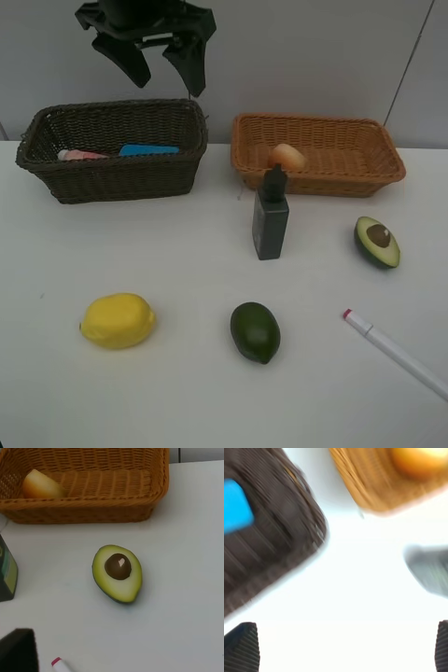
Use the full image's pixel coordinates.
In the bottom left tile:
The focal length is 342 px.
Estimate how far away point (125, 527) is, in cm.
56.3
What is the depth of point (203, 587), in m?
0.47
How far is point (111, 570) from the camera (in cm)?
44.1
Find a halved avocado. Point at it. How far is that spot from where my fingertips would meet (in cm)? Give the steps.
Where the fingertips would meet: pixel (168, 643), depth ≈ 12.0 cm
Halved avocado: pixel (118, 573), depth ≈ 44.0 cm
Forward = object depth - fingertip depth = 44.0 - 12.0 = 32.0 cm
Right of the fingertips ≈ -5.2 cm
Down from the fingertips ≈ -0.8 cm
Distance = sqrt(forward^2 + right^2 + down^2) = sqrt(32.0^2 + (-5.2)^2 + (-0.8)^2) = 32.4 cm
